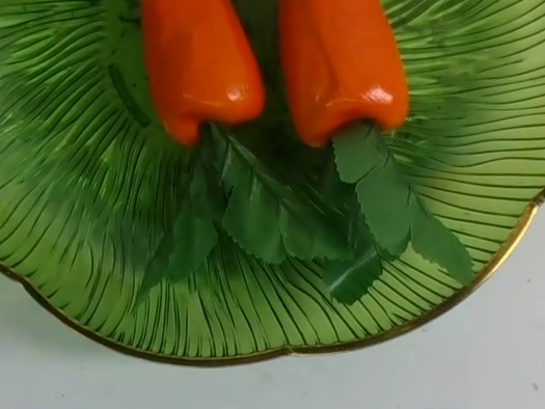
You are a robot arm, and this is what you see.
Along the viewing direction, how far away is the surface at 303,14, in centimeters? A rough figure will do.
Somewhere near 32 centimeters.
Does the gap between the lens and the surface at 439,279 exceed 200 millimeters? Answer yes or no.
yes
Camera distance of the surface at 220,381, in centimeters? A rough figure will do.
Around 35 centimeters.
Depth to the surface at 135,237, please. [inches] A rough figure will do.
That's 14 inches.
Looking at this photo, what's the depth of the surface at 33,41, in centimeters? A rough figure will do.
It's about 36 centimeters away.
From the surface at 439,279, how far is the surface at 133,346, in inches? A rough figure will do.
approx 4 inches
